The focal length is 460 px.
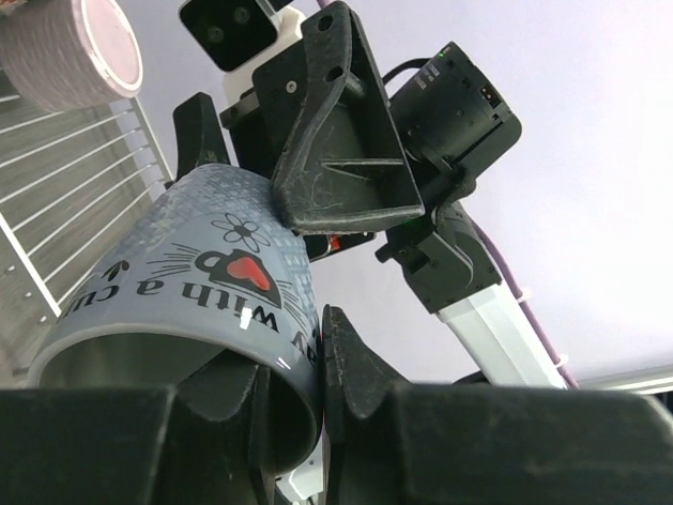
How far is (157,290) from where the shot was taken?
0.313 ft

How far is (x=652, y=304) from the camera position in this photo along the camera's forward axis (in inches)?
30.82

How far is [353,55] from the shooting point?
199mm

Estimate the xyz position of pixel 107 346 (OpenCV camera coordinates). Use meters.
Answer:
(-0.064, 0.026, 0.123)

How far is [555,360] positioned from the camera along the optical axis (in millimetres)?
434

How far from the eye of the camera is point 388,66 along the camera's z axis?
634mm

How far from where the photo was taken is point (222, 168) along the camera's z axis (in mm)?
152

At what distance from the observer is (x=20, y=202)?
0.414 meters

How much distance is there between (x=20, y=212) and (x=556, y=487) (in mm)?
494

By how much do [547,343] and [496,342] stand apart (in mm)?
82

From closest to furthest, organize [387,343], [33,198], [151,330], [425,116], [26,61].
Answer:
[151,330], [425,116], [26,61], [33,198], [387,343]

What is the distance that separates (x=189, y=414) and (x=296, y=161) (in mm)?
118

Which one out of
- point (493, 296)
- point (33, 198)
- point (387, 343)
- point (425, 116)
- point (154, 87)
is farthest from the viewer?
point (387, 343)

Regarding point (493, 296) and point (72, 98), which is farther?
point (72, 98)

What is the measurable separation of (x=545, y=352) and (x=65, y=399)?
1.348ft

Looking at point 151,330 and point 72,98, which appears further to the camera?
point 72,98

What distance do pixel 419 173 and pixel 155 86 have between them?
50.1cm

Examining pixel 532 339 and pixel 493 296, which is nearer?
pixel 493 296

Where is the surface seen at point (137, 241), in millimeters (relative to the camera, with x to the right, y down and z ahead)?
(-51, -3, 114)

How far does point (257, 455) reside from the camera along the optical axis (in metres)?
0.075

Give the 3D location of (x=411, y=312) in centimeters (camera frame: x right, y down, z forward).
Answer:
(12.7, 10.4, 80.5)

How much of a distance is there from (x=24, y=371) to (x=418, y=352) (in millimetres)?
628

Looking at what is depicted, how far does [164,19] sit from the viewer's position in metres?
0.610
